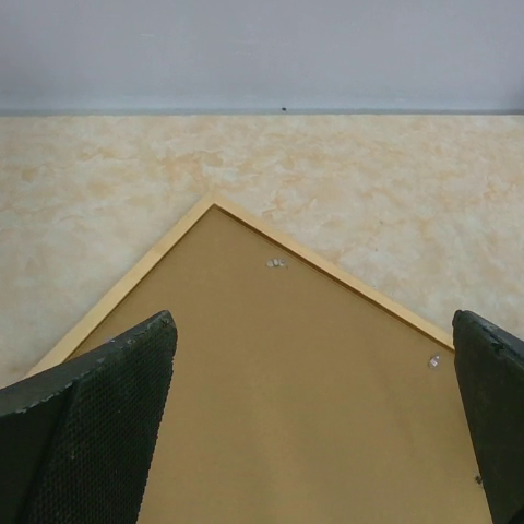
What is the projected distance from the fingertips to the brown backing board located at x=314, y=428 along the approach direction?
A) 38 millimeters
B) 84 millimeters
B
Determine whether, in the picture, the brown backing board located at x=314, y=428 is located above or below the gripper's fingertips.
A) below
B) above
A
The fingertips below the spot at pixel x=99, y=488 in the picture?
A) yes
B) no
B
